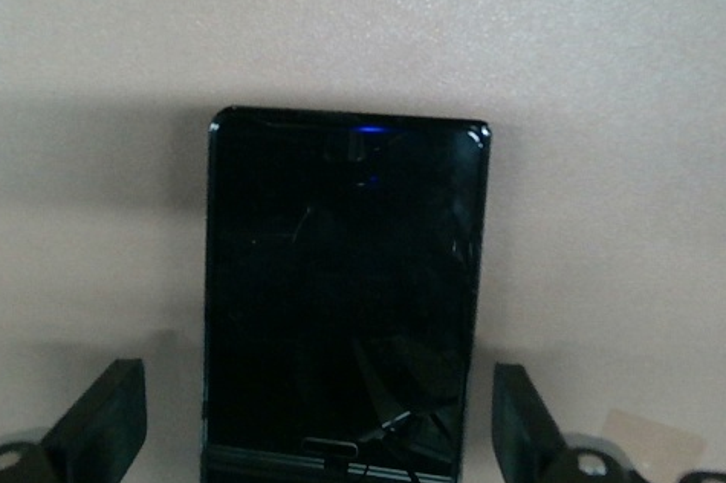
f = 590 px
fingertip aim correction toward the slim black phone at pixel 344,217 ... right: 1 centimetre and up: 5 centimetres
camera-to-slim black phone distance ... 14 centimetres
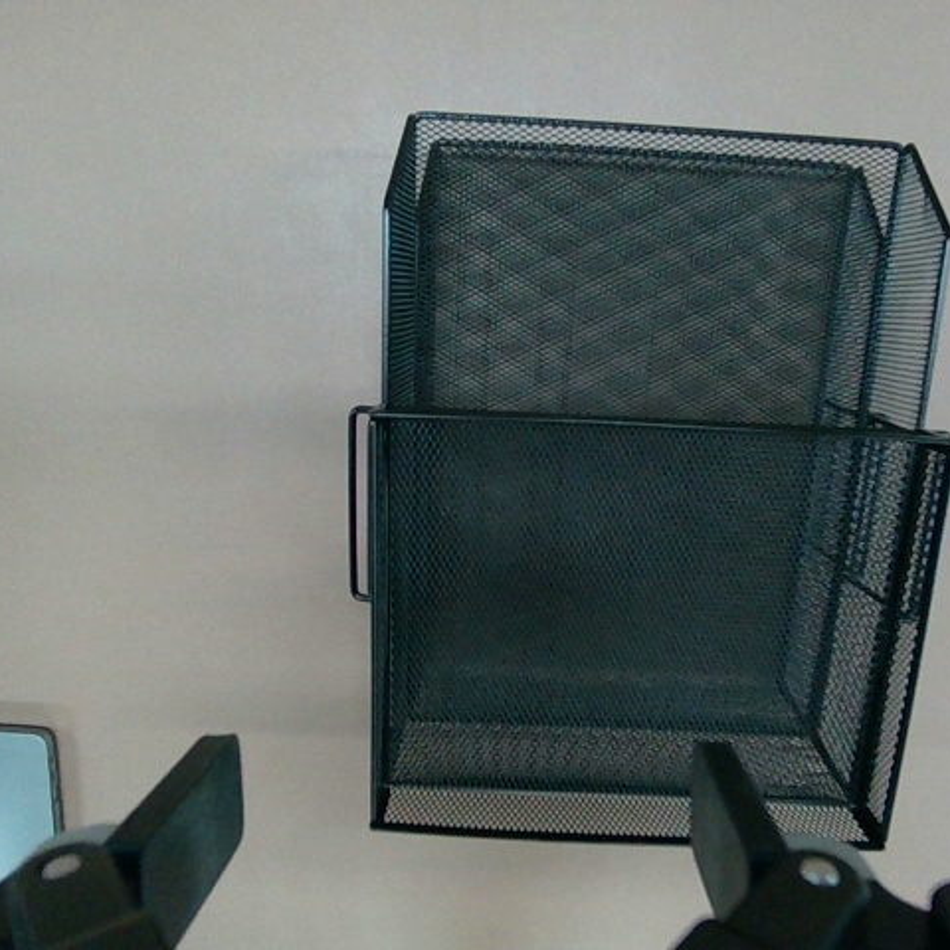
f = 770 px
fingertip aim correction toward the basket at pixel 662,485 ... right: 10 centimetres and up: 2 centimetres
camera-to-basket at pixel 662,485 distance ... 47 centimetres
